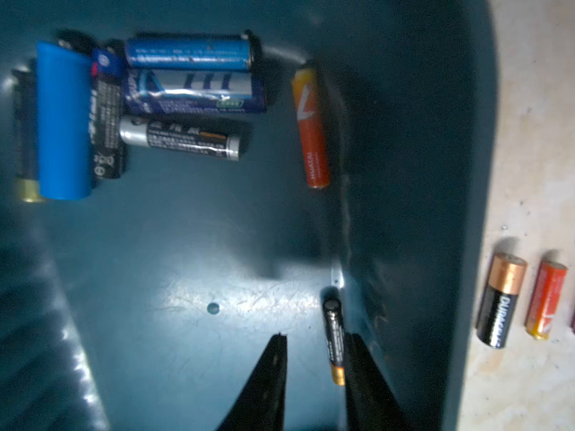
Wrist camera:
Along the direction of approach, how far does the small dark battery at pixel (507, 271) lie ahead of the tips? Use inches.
Approximately 1.5 in.
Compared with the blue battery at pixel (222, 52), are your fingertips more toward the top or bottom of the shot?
Bottom.
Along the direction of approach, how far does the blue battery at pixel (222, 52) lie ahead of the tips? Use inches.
Approximately 1.6 in.
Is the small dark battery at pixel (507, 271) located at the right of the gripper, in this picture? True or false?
true
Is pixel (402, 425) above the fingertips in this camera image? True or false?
False.
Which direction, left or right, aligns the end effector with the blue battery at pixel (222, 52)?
Left.
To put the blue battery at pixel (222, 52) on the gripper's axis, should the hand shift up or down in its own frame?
Up.
